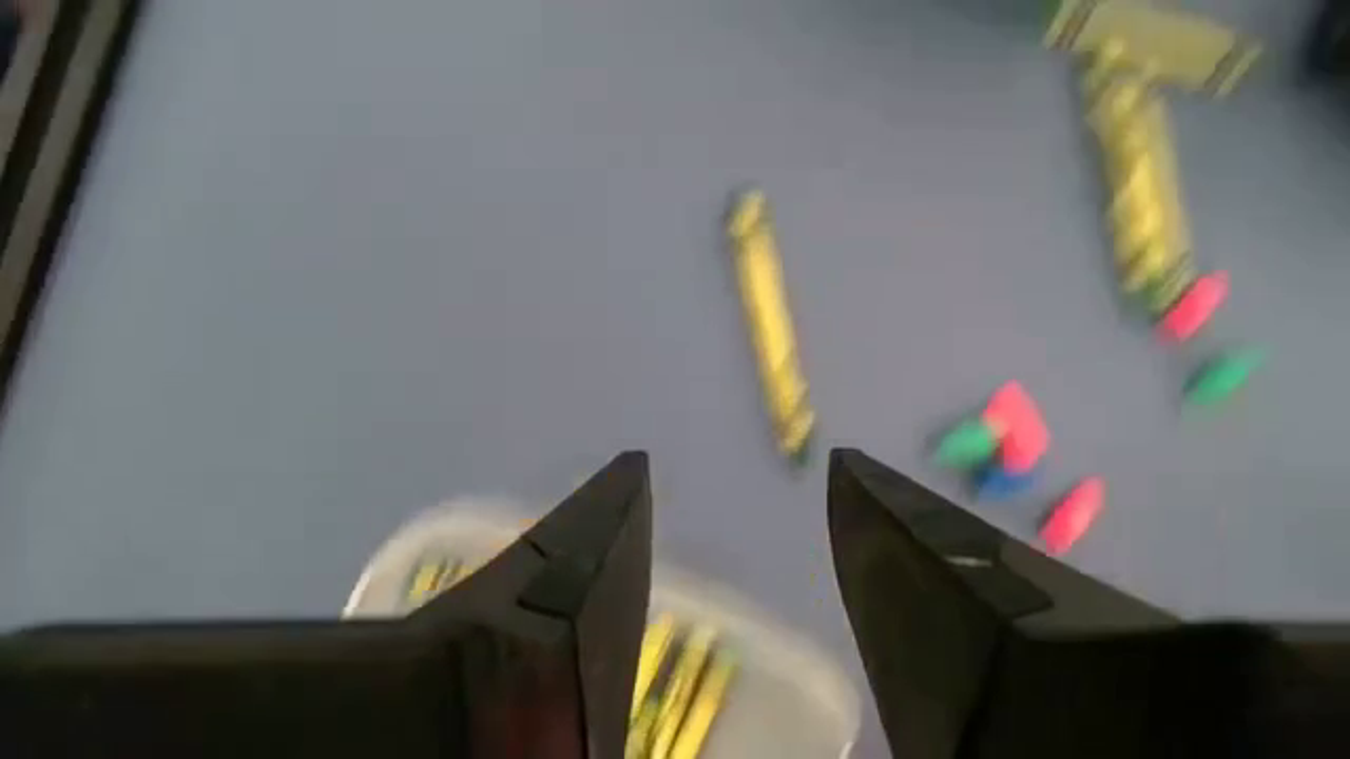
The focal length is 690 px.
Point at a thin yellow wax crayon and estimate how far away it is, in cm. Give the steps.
Pixel: (768, 353)
Endpoints: (741, 197), (801, 458)
Size in the image = sqrt((801 - 741)**2 + (458 - 197)**2) = 268 px
True size ~ 8.7 cm
Depth = focal length * true size / size in the image = 690 * 8.7 / 268 = 22.4 cm
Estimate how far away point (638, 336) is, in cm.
21.6
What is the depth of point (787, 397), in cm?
22.1
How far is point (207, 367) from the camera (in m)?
0.20
